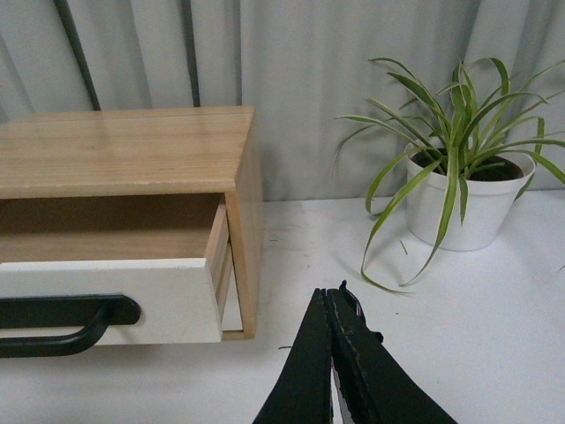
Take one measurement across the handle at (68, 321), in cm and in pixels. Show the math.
Actual span ~ 3.8 cm
Endpoints: (68, 297), (70, 353)
Apparent span = sqrt((70 - 68)**2 + (353 - 297)**2) = 56 px
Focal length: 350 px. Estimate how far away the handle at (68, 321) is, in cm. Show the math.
Distance from the camera = focal length * actual span / apparent span = 350 * 3.8 / 56 = 23.8 cm
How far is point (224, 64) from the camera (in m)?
0.542
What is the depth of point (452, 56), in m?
0.557
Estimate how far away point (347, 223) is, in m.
0.636
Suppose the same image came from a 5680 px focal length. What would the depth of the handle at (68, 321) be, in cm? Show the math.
Distance from the camera = focal length * actual span / apparent span = 5680 * 3.8 / 56 = 385.4 cm
